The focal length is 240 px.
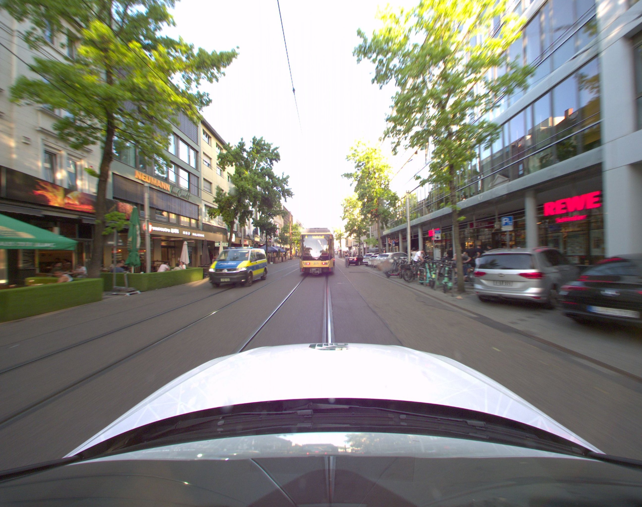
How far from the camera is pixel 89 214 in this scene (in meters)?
12.0

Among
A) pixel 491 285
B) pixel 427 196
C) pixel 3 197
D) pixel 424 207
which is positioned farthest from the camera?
pixel 427 196

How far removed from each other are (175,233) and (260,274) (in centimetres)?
924

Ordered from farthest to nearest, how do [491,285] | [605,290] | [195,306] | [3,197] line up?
[3,197]
[195,306]
[491,285]
[605,290]

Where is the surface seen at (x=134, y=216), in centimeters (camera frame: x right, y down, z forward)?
(-1002, -185, 1263)

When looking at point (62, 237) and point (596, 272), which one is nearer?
point (596, 272)

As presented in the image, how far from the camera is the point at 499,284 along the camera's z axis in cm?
670

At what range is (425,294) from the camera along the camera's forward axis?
30.1 feet

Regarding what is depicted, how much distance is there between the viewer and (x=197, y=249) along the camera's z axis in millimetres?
25945

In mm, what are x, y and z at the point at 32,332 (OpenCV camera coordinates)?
(-6379, 1736, 5232)

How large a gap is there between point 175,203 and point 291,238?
135ft

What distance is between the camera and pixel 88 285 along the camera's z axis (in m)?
8.55

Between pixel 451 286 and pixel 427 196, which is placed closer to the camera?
pixel 451 286

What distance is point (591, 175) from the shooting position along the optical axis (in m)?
8.84

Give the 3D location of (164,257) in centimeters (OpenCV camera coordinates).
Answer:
(-1561, 49, 2323)

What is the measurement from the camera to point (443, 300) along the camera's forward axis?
8101 mm

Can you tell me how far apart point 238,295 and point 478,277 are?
27.1 ft

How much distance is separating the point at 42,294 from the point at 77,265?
6.58 meters

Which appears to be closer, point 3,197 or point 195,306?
point 195,306

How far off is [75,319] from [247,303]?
4.28 m

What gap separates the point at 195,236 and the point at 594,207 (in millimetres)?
24273

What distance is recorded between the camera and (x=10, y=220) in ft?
22.7

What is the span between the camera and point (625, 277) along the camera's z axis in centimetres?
418
